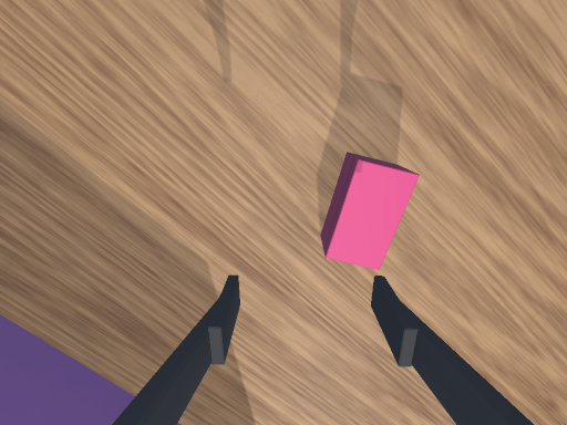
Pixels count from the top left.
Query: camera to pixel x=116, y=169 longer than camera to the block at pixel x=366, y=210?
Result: Yes.
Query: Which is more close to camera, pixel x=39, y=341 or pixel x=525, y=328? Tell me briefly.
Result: Pixel x=525, y=328.
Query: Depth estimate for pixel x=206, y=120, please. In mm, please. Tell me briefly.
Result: 210 millimeters, roughly.
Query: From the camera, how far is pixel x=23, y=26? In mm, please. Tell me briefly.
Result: 193 millimeters from the camera.
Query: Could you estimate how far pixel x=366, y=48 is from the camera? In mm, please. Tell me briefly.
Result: Looks like 189 millimeters.
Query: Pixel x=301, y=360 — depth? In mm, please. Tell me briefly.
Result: About 290 millimeters.
